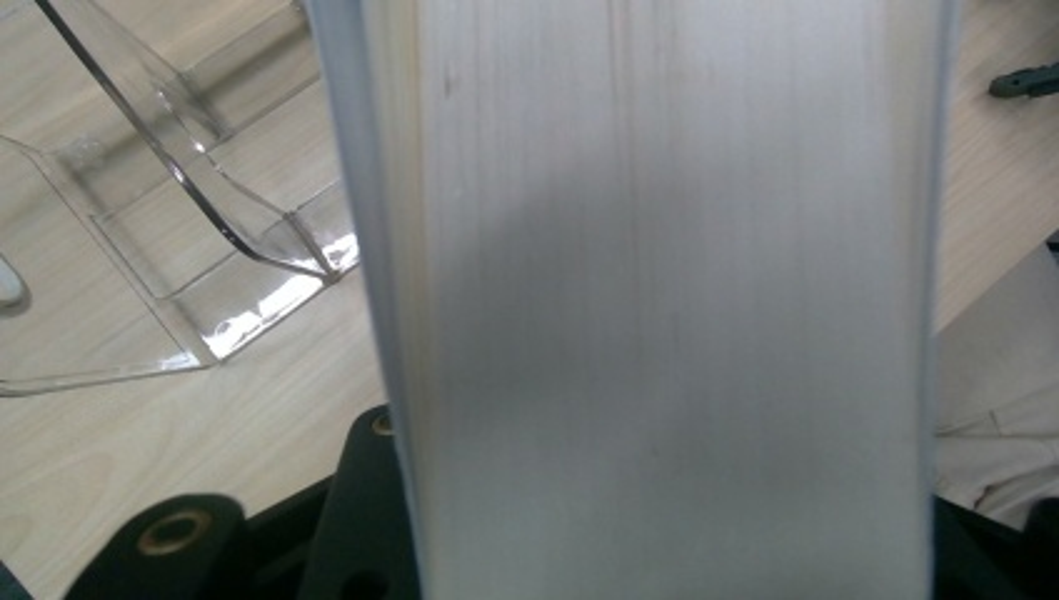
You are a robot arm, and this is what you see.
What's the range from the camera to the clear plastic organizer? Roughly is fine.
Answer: approximately 302 mm
